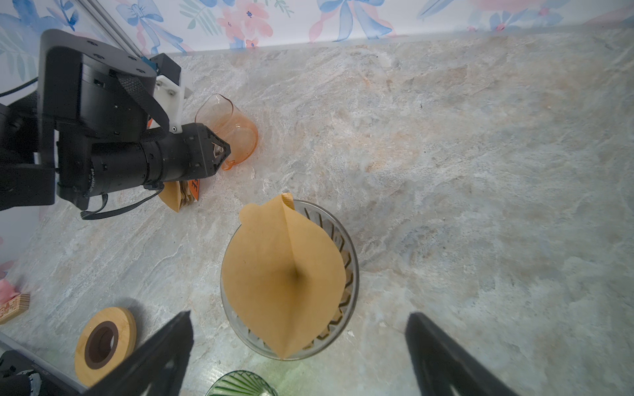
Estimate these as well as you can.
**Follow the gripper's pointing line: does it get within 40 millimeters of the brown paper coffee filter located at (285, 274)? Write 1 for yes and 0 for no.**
0

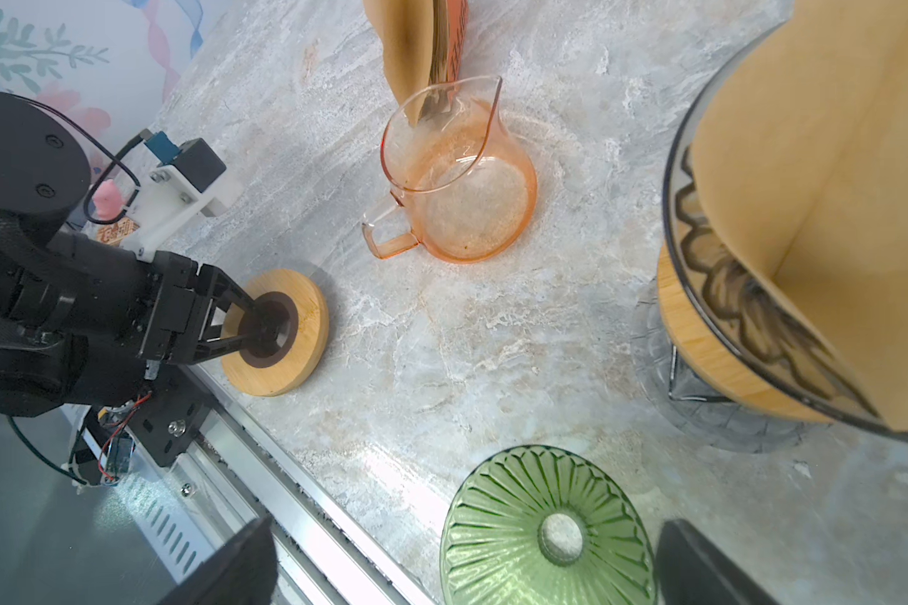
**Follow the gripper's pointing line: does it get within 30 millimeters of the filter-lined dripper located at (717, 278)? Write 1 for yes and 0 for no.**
0

